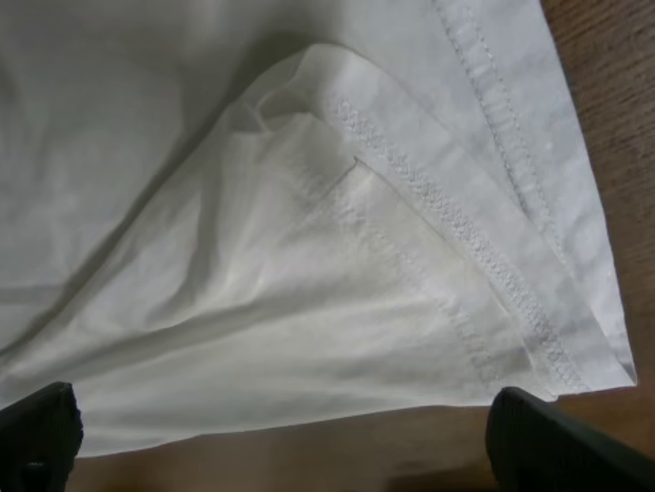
the white short-sleeved cotton T-shirt at (193, 205) camera range (cm): 16.5
range to pixel (164, 256) (cm): 18.5
depth reading for pixel (534, 383) (cm): 19.0
depth at pixel (319, 123) (cm): 13.7
camera-nearest of pixel (461, 115) and pixel (193, 312): pixel (461, 115)
pixel (643, 85) vs pixel (183, 223) nearer camera: pixel (643, 85)
true distance pixel (193, 312) to the white short-sleeved cotton T-shirt at (193, 205) (cm): 6.0
